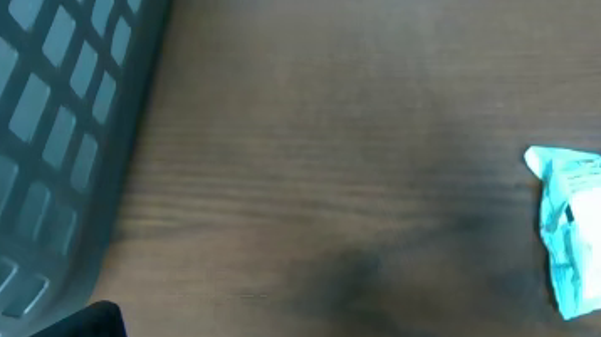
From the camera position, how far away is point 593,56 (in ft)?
0.94

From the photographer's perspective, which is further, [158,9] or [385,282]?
[158,9]

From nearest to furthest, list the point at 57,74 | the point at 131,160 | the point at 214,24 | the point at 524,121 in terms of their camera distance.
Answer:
the point at 57,74, the point at 524,121, the point at 131,160, the point at 214,24

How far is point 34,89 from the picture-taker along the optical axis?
229mm

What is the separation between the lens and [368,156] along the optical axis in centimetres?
29.2

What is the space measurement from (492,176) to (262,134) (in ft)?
0.42

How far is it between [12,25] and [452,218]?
20.2 cm

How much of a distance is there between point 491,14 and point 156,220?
8.92 inches

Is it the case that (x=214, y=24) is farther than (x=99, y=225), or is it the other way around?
(x=214, y=24)

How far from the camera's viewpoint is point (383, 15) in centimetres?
33.5

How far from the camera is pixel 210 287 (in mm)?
280

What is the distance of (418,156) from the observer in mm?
285

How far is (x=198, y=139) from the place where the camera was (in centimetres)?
32.2

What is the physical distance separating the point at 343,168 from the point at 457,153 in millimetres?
61

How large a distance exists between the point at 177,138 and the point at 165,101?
29 millimetres

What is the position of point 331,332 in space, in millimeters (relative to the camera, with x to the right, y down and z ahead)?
(15, 76, 256)

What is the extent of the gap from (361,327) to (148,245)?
12.0cm

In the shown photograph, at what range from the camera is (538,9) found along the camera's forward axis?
0.31 metres

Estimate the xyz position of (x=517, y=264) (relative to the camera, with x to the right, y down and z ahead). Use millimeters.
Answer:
(103, 46, 248)

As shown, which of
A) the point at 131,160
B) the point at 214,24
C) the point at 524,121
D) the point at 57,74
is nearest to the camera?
the point at 57,74

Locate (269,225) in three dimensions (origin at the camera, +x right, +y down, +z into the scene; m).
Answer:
(-0.015, 0.029, 0.287)

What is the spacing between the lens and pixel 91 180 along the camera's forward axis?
0.28 m

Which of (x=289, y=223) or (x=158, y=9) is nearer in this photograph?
(x=289, y=223)
